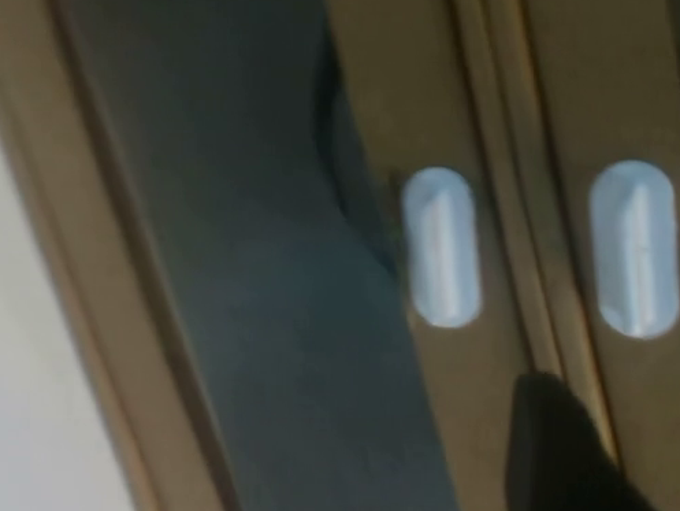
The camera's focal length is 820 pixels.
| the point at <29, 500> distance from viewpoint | 0.236 m. |
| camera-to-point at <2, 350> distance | 0.236 m. |
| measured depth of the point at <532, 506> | 0.078 m. |
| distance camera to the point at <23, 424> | 0.239 m. |
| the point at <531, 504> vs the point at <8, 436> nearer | The point at <531, 504>. |
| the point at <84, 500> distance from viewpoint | 0.253 m. |
